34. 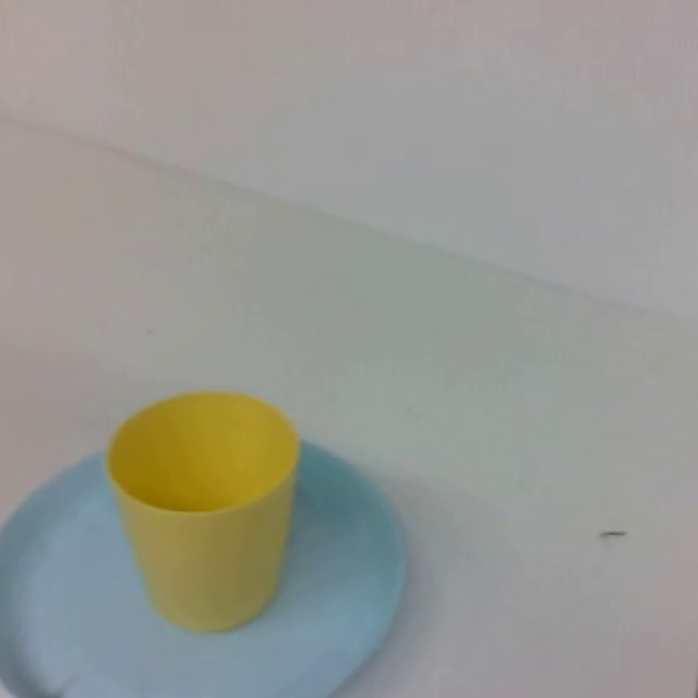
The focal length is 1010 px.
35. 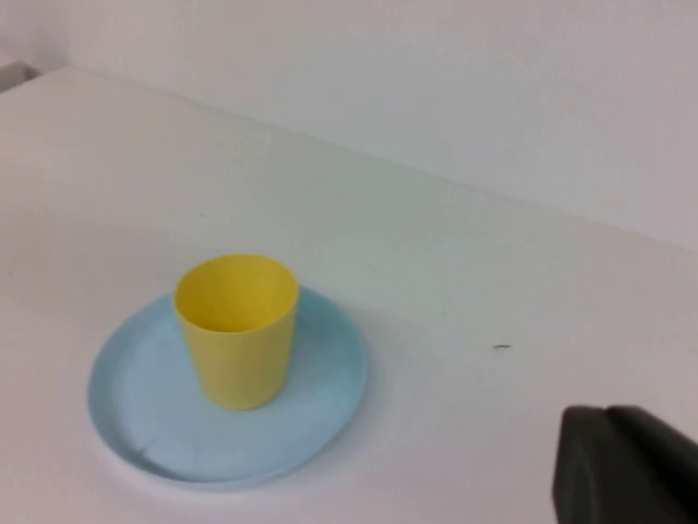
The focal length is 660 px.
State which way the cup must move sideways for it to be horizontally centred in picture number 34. right
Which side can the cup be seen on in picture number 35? left
